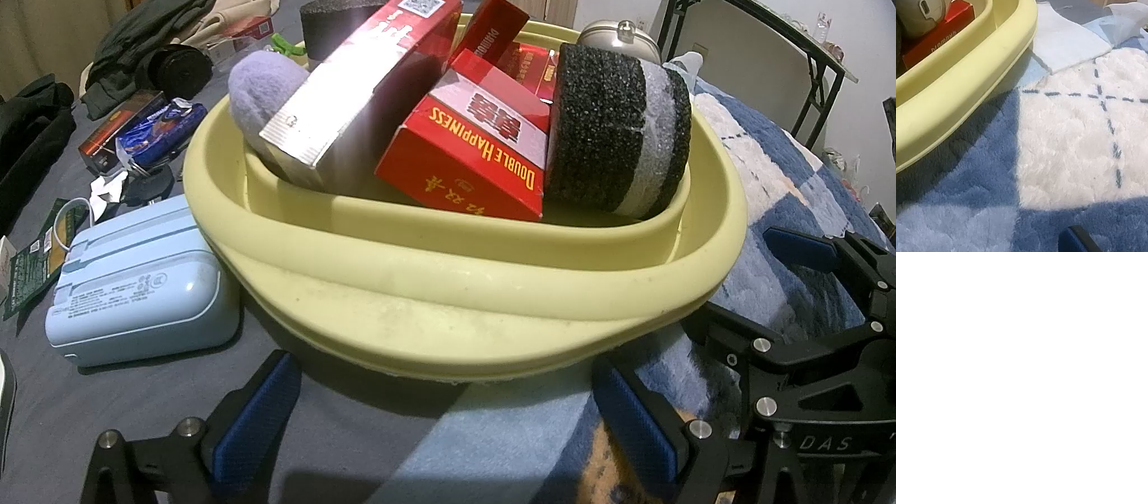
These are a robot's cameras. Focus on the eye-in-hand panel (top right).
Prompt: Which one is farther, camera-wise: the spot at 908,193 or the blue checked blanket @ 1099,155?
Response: The blue checked blanket @ 1099,155

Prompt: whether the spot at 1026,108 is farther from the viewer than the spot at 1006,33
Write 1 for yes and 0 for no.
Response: 1

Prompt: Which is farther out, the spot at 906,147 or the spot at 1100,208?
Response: The spot at 1100,208

